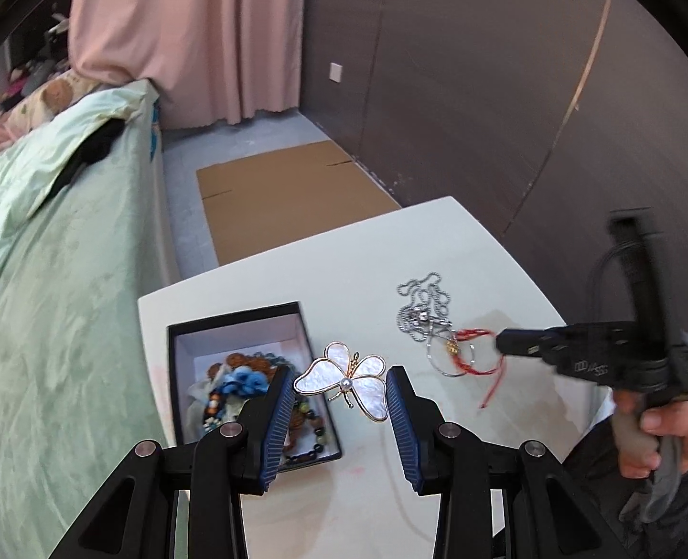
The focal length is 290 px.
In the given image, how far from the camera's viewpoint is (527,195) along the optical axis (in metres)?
0.62

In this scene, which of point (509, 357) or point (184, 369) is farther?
point (509, 357)

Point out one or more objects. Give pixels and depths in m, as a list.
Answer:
- white table (432,238): 0.364 m
- black open jewelry box (237,318): 0.211 m

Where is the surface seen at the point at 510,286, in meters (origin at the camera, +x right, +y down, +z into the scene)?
(0.209, 0.006, 0.328)

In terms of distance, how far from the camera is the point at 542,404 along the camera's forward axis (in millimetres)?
238

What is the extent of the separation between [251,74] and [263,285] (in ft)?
4.83

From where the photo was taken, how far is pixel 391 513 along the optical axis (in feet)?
0.58

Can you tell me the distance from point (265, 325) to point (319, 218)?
0.84 metres

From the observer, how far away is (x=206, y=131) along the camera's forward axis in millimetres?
1421

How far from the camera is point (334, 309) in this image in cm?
28.7

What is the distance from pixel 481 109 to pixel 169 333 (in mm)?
838

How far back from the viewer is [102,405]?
19.0 centimetres

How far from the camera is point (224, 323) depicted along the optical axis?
0.685 ft

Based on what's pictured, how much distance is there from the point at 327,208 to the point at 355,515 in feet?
3.28

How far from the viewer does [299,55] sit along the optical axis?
1253 mm

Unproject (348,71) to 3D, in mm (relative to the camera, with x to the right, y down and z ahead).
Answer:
(22, -915, 1059)

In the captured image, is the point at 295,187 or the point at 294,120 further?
the point at 294,120

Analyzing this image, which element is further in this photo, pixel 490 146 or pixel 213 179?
pixel 213 179
